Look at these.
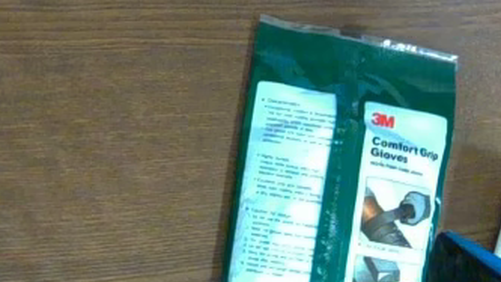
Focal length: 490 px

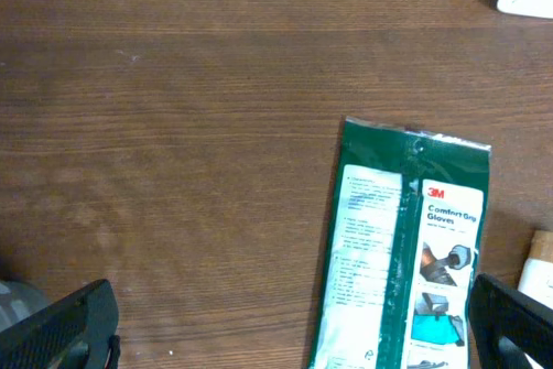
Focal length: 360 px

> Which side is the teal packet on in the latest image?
Right.
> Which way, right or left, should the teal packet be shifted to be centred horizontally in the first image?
Left.
